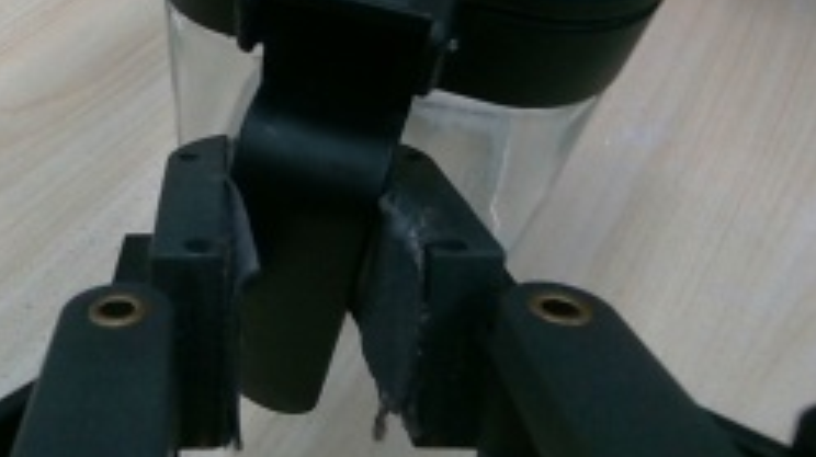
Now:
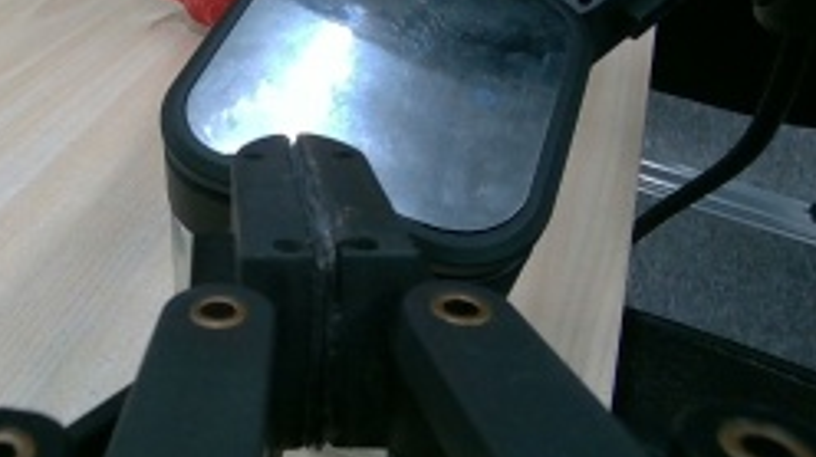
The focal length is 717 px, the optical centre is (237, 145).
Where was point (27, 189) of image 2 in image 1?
hidden
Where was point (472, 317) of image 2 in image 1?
on the gripper
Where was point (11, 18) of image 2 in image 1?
out of view
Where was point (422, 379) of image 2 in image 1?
on the gripper
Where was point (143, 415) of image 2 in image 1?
on the gripper
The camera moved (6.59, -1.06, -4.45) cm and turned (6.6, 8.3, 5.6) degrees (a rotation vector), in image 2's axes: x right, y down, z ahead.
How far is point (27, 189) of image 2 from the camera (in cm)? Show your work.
Same point in image 1: hidden, so can't triangulate
Estimated depth ≈ 24.4 cm
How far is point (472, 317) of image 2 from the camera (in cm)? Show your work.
Same point in image 1: it moves with the camera, so can't triangulate
Estimated depth ≈ 7.2 cm
